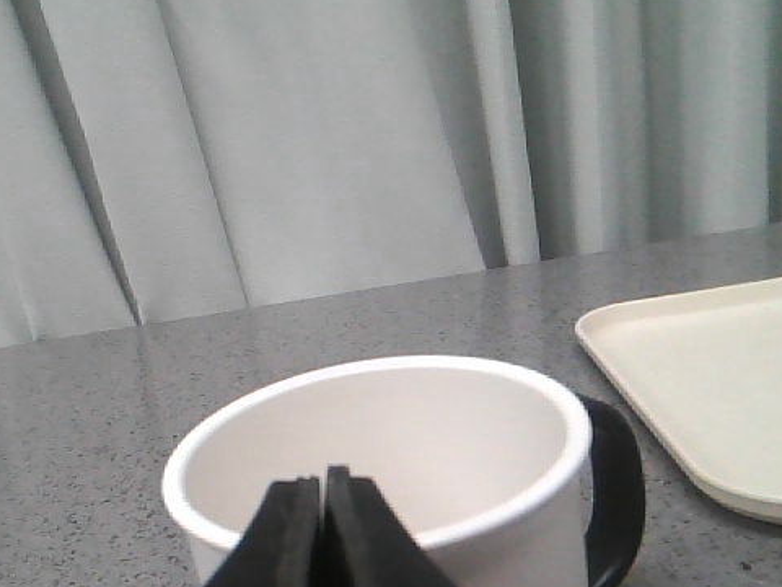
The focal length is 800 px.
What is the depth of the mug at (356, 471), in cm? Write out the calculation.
Physical span ≈ 12.7 cm
Edges: (194, 428), (638, 547)
Span in the image = sqrt((638 - 194)^2 + (547 - 428)^2) = 460 px
Distance from the camera = focal length * physical span / span in the image = 800 * 12.7 / 460 = 22.1 cm
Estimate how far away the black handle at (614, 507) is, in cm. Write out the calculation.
Physical span ≈ 5.0 cm
Edges: (610, 407), (618, 584)
Span in the image = sqrt((618 - 610)^2 + (584 - 407)^2) = 177 px
Distance from the camera = focal length * physical span / span in the image = 800 * 5.0 / 177 = 22.6 cm
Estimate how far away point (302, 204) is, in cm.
62.1
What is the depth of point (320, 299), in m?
0.626
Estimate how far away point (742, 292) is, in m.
0.447
